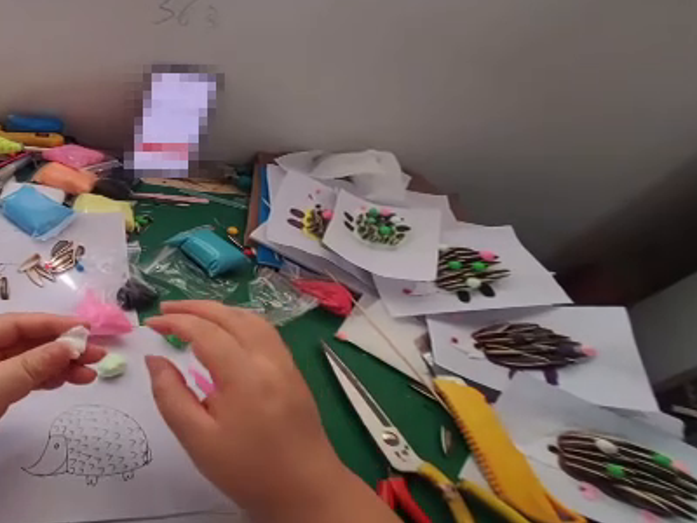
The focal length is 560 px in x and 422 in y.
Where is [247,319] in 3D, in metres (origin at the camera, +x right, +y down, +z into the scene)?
(-0.059, 0.048, 0.359)

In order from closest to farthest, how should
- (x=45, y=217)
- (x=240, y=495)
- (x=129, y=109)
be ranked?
(x=240, y=495), (x=45, y=217), (x=129, y=109)

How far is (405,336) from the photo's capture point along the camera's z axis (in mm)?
572

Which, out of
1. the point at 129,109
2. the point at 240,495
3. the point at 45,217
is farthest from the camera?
the point at 129,109

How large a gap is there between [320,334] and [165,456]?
0.648 feet

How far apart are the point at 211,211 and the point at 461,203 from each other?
339mm

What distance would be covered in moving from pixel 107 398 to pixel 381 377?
0.227 m

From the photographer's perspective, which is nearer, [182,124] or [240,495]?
[240,495]

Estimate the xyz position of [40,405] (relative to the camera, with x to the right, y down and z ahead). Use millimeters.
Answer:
(-200, 136, 366)

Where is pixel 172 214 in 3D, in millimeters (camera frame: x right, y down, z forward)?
(-174, -60, 580)

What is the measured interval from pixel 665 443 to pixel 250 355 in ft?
1.168

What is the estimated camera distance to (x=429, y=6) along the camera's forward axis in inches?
22.30

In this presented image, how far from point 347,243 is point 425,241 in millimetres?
71

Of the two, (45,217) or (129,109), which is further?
(129,109)

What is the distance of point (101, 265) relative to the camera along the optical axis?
0.457m

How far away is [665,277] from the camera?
1061mm

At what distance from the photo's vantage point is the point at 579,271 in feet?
3.325

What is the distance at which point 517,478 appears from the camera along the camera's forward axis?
50.8 centimetres

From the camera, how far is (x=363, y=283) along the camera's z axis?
595 mm

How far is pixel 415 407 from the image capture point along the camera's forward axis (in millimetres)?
531

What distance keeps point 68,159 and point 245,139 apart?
0.730 ft

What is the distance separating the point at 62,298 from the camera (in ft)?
1.450

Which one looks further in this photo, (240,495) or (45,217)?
(45,217)
